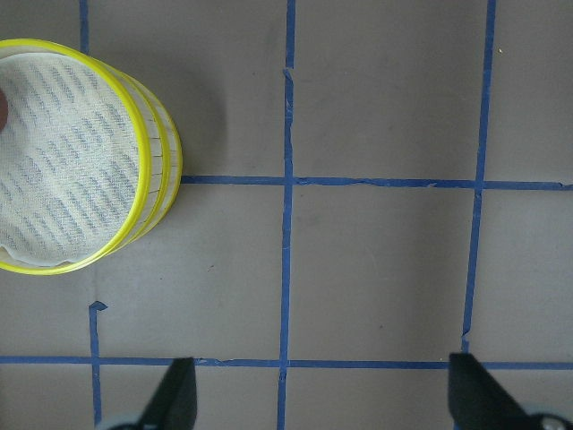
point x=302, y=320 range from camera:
53.5 cm
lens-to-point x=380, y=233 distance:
52.1 cm
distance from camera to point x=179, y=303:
53.0 cm
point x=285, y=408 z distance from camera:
55.0 cm
